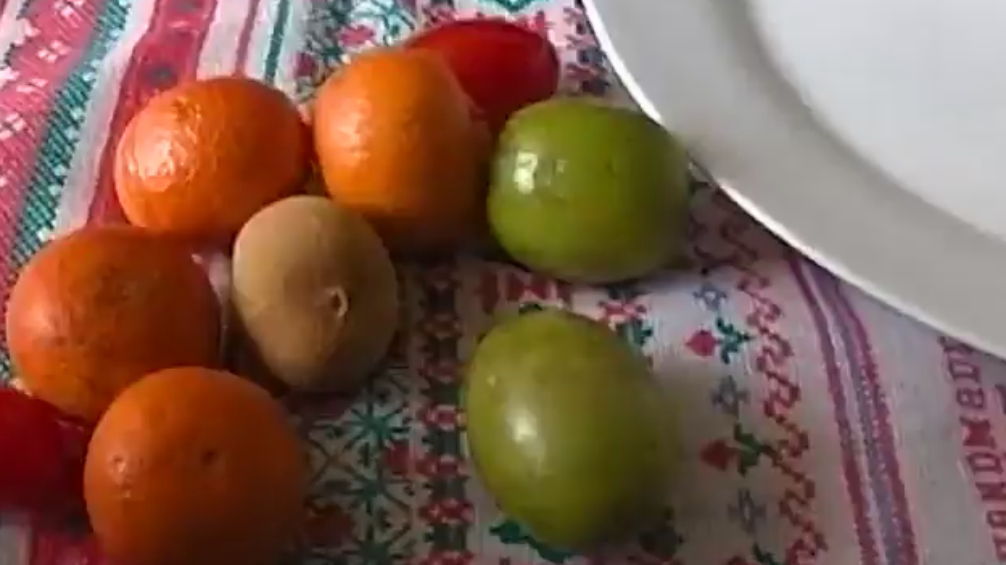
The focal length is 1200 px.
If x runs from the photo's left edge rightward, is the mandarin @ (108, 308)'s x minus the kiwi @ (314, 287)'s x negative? yes
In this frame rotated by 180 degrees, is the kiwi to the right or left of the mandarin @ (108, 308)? left
